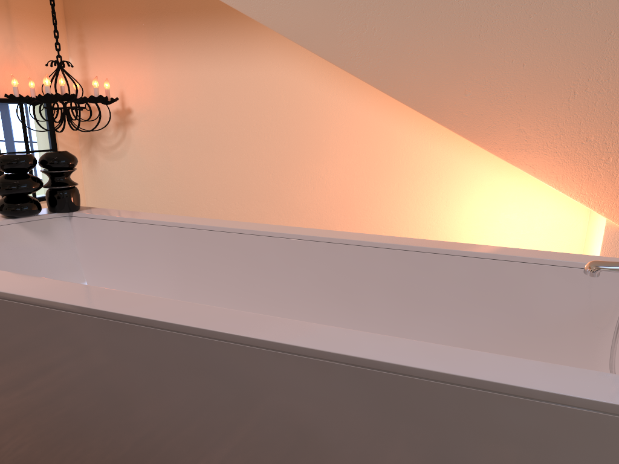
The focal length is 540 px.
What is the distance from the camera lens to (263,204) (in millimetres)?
3302

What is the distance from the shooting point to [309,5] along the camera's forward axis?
175cm

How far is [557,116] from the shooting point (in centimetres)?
179

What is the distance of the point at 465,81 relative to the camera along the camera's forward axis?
1787mm

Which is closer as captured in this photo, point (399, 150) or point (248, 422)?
point (248, 422)

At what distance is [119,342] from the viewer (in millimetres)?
961

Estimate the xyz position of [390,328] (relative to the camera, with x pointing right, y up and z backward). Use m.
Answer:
(0.23, -0.21, -1.51)

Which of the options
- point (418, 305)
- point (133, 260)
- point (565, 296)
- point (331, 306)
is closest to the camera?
point (565, 296)

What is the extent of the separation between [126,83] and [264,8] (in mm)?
1959

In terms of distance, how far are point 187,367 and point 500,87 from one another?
4.61ft

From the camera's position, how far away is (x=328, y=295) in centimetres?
156

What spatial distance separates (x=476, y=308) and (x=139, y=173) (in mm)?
2780

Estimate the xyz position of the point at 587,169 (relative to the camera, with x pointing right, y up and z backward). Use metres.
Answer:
(1.00, 0.30, -1.92)

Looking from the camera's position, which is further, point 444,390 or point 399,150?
point 399,150

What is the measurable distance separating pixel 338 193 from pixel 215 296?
5.07ft

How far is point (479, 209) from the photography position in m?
2.83

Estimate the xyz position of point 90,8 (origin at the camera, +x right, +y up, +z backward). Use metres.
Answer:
(-1.40, 1.57, -3.42)

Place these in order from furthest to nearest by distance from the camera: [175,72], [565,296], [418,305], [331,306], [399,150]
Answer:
[175,72]
[399,150]
[331,306]
[418,305]
[565,296]

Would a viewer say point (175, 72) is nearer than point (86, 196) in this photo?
Yes

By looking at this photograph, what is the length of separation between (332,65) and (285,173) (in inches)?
26.2

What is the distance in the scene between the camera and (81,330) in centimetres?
99

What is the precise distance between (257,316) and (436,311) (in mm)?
685

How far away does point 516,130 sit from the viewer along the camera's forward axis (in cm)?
188
